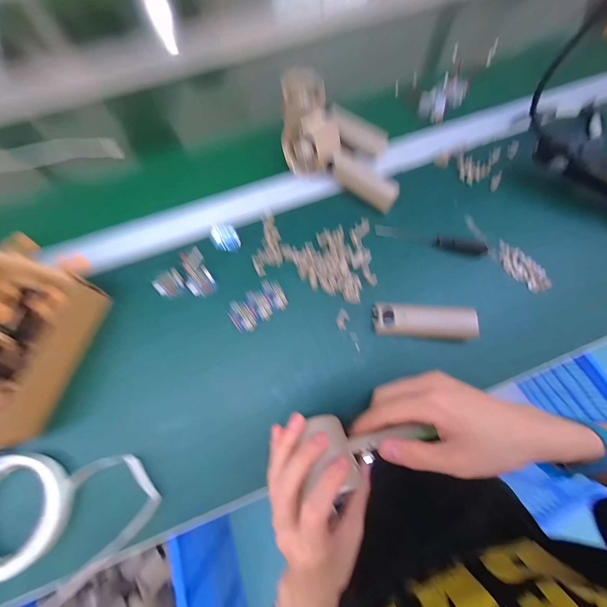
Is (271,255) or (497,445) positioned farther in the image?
(271,255)

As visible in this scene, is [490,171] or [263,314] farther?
[490,171]

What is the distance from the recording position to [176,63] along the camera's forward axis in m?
1.126

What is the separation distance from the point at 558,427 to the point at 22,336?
518 millimetres

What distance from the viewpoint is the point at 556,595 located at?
0.204 metres

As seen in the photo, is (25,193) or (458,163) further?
(25,193)

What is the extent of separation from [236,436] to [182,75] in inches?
58.63

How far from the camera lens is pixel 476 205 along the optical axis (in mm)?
361

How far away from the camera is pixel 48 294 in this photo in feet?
1.005

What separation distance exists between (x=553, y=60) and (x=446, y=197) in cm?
48.1

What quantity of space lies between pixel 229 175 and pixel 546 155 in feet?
4.800

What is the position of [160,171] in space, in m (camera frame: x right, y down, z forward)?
(-0.726, -0.670, 1.355)

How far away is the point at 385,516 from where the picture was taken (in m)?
0.339

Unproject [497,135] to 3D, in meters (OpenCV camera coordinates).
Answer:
(0.276, -0.240, 0.379)

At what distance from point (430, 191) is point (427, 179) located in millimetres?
19

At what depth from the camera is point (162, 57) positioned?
110.1 cm

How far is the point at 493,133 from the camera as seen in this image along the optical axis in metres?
0.380

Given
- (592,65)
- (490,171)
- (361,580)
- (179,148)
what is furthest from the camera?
(179,148)

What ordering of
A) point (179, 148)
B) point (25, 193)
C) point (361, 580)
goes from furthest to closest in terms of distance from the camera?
point (179, 148) > point (25, 193) > point (361, 580)

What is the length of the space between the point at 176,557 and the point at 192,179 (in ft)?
5.042

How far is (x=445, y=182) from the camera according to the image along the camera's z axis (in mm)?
365

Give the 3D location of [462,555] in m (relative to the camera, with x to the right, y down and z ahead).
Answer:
(0.179, 0.283, 0.300)

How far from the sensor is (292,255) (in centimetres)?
32.8
